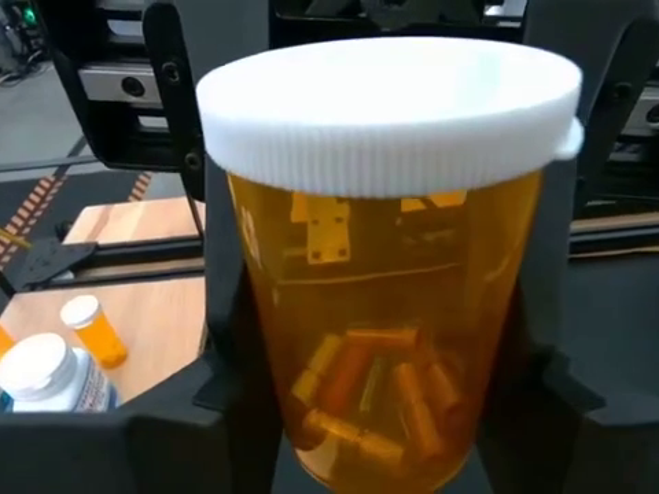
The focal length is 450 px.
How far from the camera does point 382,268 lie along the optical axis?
59 mm

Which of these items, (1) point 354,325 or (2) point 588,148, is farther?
(2) point 588,148

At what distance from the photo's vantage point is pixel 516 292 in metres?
0.06

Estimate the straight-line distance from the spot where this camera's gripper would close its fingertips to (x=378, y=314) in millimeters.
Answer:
48

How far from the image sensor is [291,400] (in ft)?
0.26

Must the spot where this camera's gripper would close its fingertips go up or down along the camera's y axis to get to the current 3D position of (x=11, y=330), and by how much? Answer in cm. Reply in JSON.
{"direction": "down", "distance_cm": 5.3}

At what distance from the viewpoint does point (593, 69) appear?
0.291 feet

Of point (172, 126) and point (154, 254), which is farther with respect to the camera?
point (154, 254)

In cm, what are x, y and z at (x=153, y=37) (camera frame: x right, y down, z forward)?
(-4.1, -4.8, 10.2)

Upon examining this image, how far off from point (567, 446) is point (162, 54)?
4.38 inches

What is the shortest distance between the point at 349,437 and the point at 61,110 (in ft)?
11.66

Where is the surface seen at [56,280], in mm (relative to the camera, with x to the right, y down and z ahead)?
(-290, 36, 468)

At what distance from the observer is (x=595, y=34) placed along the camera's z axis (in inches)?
3.45

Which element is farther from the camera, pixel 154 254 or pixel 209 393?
pixel 154 254

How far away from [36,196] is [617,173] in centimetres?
258.8

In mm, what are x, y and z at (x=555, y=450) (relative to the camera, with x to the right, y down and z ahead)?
(33, 29, 63)

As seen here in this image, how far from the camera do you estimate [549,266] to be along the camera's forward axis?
0.211ft

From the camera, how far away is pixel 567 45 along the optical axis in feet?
0.29

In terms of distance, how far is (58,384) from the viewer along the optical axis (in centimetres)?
25.8

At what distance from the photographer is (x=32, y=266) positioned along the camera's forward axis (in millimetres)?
489

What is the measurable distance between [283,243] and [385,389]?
0.03 m

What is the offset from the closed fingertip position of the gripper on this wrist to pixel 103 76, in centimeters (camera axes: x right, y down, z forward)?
(-7.1, -6.7, 1.1)

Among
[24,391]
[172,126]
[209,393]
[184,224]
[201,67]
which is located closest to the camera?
[209,393]

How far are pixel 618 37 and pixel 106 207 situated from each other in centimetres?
62.5

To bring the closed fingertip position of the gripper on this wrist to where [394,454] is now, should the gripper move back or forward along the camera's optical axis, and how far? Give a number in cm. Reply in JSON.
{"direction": "back", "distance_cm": 3.6}

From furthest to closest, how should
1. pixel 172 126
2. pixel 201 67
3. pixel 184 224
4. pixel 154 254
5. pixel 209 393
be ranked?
pixel 184 224 > pixel 154 254 > pixel 172 126 > pixel 201 67 > pixel 209 393
